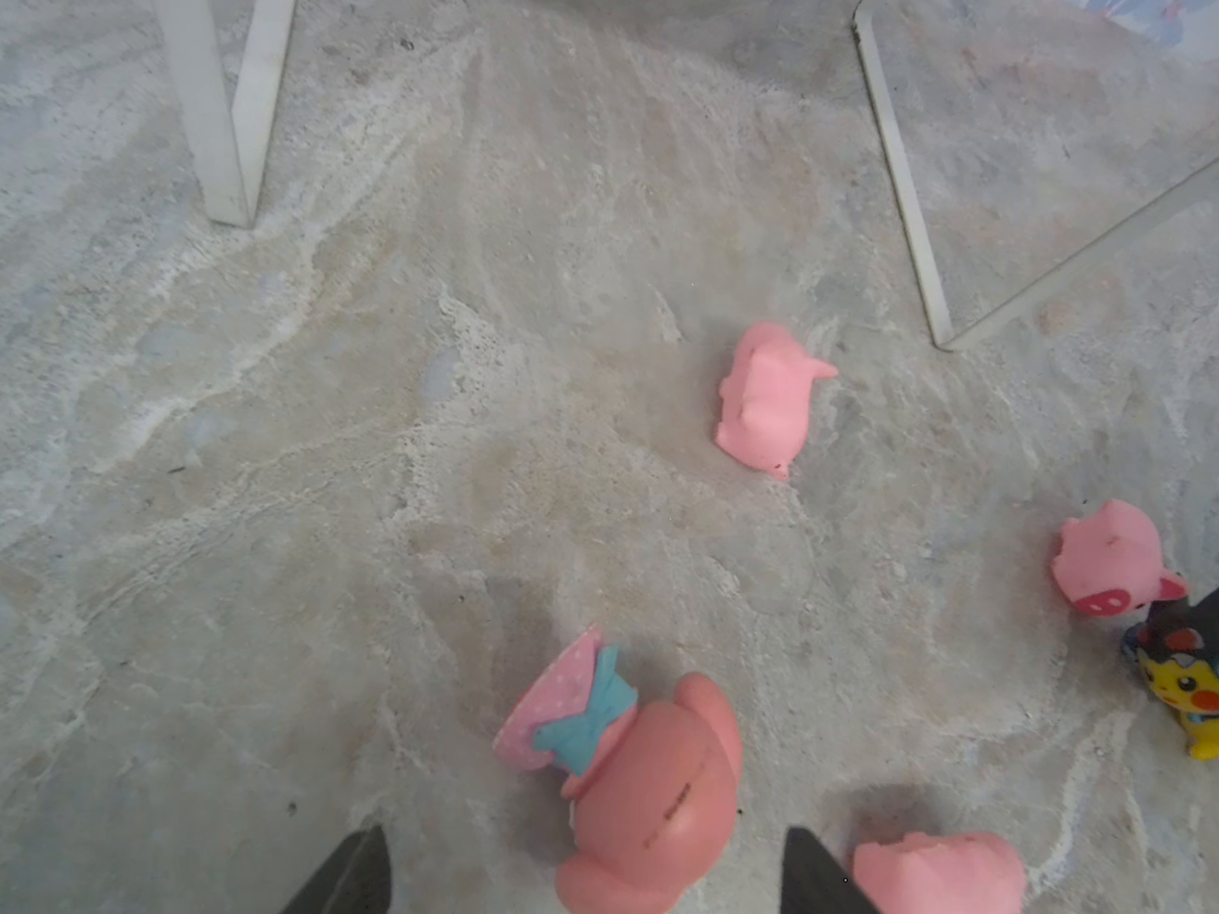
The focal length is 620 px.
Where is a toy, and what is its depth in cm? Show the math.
Position in the image: (764, 392)
Edges: (726, 377), (808, 417)
Apparent size = √((808 - 726)² + (417 - 377)²) = 91 px
True size ≈ 3.0 cm
Distance from the camera = focal length × true size / apparent size = 620 × 3.0 / 91 = 20.4 cm
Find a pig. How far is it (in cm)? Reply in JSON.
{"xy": [1110, 573], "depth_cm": 22.6}
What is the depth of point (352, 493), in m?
0.174
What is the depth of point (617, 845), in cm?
13.6
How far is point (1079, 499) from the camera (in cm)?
27.5
